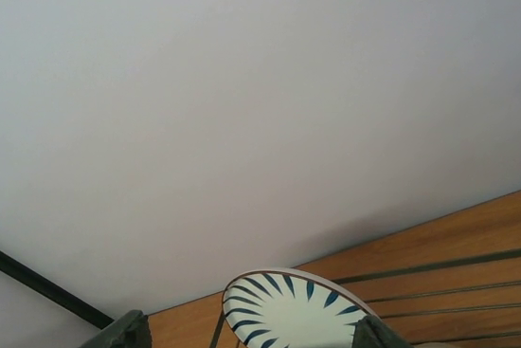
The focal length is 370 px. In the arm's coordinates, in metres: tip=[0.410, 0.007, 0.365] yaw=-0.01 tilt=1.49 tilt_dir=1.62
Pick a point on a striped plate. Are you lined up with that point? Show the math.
Striped plate: pixel (296, 319)
Going straight down, the gripper lands: below the image
Gap right in the image ≈ -0.124 m
Gap up in the image ≈ 0.216 m
Image right, in the arm's axes = (cos(yaw), sin(yaw)) = (cos(-0.01), sin(-0.01)) = (1.000, -0.010)
Image up, in the arm's axes = (-sin(yaw), cos(yaw)) = (0.010, 1.000)
Move = gap right · image right + gap up · image up = -0.124 · (1.000, -0.010) + 0.216 · (0.010, 1.000) = (-0.122, 0.217) m
New position = tip + move = (0.410, 0.007) + (-0.122, 0.217) = (0.288, 0.224) m
Length of the move = √((-0.122)² + 0.217²) = 0.249 m
Lined up (within 0.02 m)? 0.249 ≥ 0.02, so no
